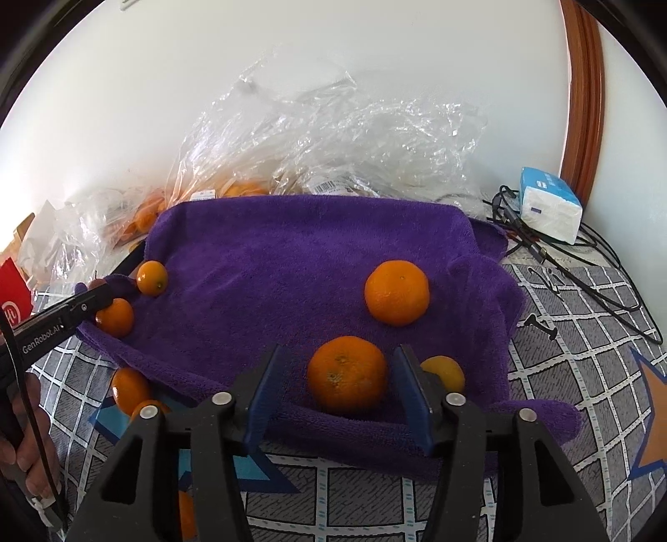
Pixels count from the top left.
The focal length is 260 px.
Question: I need to know if pixel (x=459, y=250) is closer than 30 cm to the camera.
Answer: yes

Question: camera distance: pixel (x=293, y=376) less than pixel (x=475, y=249)?
Answer: yes

Question: Which is nearer to the camera, would you say: pixel (x=424, y=178) or pixel (x=145, y=327)?
Answer: pixel (x=145, y=327)

Question: Where along the depth axis is pixel (x=531, y=314), counting from the camera? Give it in centimetres.
Answer: about 15.9 cm

